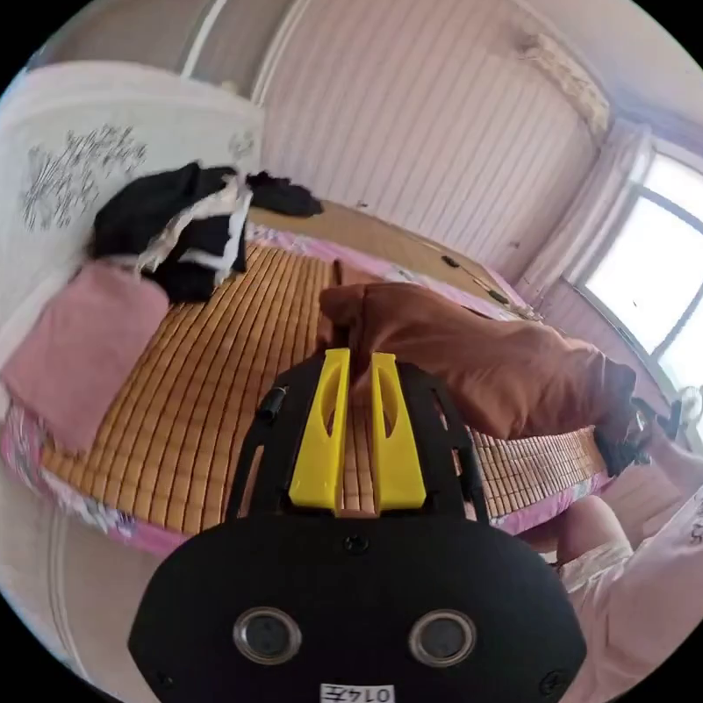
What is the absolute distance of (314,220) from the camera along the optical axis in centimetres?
134.2

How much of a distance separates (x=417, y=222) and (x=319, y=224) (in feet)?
3.98

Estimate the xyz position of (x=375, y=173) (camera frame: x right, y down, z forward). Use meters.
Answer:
(0.181, -1.491, 1.754)

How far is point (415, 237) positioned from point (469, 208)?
70.5 cm

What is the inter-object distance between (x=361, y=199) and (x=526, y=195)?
5.658 ft

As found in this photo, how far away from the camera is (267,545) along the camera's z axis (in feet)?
0.15

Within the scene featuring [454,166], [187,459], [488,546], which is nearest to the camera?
[488,546]

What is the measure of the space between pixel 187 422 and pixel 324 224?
4.344 feet

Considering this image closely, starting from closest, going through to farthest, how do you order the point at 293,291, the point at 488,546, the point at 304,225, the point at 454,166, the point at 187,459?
the point at 488,546 → the point at 187,459 → the point at 293,291 → the point at 304,225 → the point at 454,166

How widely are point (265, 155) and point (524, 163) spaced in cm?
238.0

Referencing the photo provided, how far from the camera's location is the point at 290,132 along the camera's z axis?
146.1cm

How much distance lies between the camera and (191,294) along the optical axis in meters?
0.53

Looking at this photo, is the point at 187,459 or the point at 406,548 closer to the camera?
the point at 406,548

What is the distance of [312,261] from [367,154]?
146.2cm

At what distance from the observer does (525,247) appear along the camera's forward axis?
2262mm

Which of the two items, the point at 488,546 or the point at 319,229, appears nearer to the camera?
the point at 488,546

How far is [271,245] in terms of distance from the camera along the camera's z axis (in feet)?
3.03

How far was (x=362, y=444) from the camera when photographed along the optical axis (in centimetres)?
43.5

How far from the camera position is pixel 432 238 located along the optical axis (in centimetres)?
221.6

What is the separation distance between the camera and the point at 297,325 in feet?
2.07

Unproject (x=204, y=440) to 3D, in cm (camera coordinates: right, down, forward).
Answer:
(-24.0, 14.3, 34.9)

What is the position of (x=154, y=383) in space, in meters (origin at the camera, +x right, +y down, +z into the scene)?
(-0.363, 0.058, 0.372)

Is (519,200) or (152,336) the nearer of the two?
(152,336)
